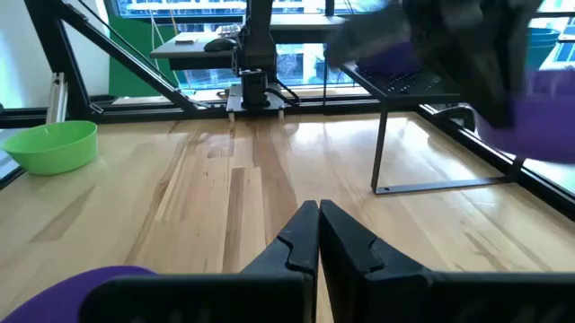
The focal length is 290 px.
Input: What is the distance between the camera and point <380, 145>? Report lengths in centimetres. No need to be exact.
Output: 36 centimetres
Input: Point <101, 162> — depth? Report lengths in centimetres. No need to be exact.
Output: 47 centimetres
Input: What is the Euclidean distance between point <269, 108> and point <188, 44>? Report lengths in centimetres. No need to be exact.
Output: 71 centimetres
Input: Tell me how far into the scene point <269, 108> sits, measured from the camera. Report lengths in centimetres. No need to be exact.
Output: 64 centimetres
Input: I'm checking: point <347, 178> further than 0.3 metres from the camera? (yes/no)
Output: yes
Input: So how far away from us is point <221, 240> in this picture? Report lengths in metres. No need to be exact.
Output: 0.32 metres
